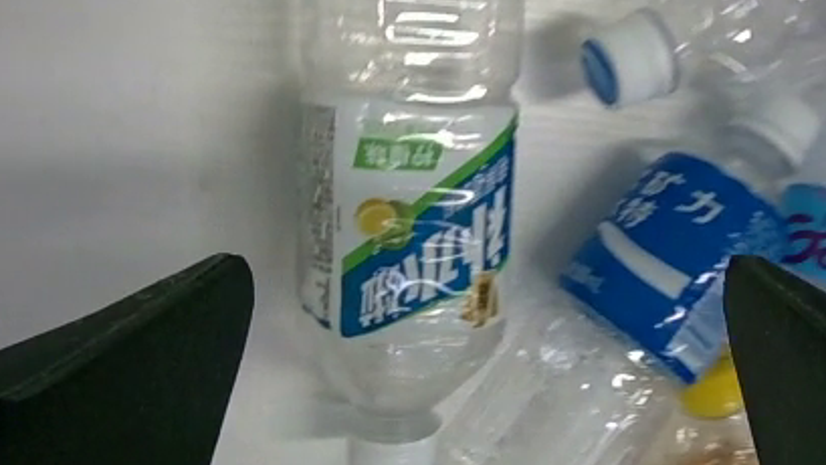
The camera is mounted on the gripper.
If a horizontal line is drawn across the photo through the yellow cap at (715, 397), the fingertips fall above it.
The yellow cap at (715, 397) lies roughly 20.0 cm from the fingertips.
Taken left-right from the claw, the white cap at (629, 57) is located 4.4 cm to the right.
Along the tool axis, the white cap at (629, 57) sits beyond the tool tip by 12.0 cm.
